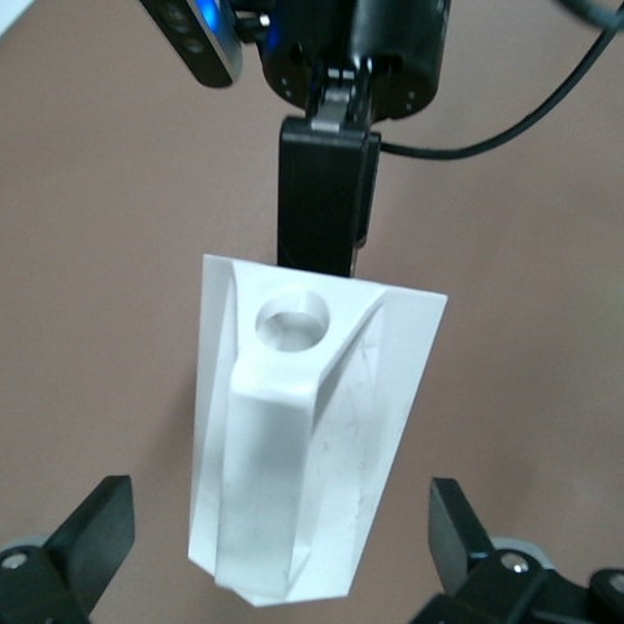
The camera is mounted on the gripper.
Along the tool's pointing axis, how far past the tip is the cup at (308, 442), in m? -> 0.011
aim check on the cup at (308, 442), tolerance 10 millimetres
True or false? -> False
